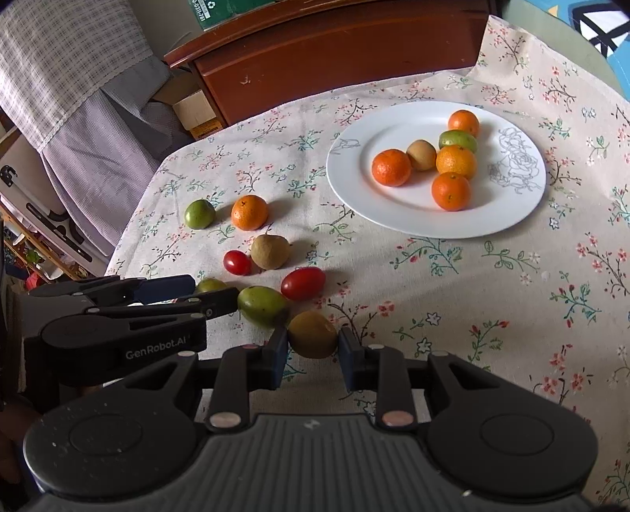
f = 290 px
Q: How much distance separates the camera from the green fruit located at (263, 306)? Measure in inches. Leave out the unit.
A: 7.2
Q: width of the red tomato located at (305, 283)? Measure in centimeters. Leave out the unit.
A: 2.1
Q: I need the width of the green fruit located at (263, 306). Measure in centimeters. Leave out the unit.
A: 3.4
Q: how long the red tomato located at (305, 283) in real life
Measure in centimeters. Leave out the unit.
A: 3.0
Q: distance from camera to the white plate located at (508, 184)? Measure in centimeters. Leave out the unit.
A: 19.5
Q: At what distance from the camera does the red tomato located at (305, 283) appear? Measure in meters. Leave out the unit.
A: 0.193
